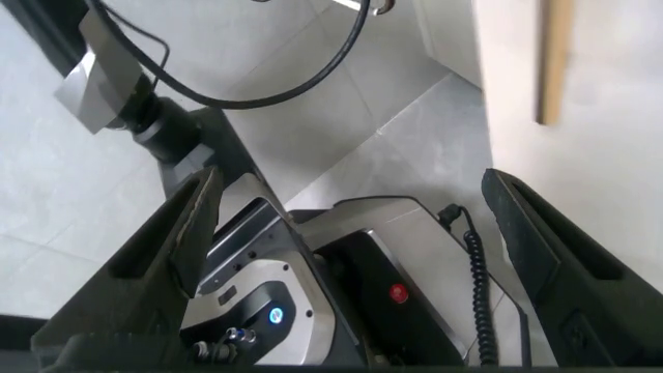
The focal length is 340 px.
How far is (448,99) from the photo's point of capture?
0.897 metres

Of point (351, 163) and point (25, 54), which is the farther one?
point (351, 163)

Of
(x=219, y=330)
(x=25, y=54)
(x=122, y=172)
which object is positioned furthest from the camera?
(x=122, y=172)

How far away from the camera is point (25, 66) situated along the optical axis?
56.9 centimetres

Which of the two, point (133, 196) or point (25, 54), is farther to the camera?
point (133, 196)

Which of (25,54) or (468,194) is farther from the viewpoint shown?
(468,194)

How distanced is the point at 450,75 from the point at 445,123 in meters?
0.156

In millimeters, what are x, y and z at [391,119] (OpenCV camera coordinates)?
(172, -186, 966)

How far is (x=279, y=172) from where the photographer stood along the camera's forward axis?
3.131 ft

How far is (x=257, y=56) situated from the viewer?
70.1 cm

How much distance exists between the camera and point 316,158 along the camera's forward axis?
965mm

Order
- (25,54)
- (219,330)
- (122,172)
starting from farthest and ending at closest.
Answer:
(122,172) > (25,54) > (219,330)

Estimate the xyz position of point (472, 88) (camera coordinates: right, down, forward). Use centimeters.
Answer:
(37.3, -25.3, 89.0)

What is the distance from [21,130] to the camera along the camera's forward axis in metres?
0.628

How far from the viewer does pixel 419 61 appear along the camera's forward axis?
2.860ft

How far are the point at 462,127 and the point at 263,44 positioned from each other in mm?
508

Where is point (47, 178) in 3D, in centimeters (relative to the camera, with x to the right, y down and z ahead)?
(-58.8, -1.4, 70.7)

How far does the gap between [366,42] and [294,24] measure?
0.586 ft

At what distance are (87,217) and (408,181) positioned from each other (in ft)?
2.547

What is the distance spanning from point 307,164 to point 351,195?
6.13 inches

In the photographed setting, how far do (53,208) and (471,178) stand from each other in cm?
94.2

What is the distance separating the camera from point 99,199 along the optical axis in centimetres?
78.6

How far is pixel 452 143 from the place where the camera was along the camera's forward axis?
84.0 cm
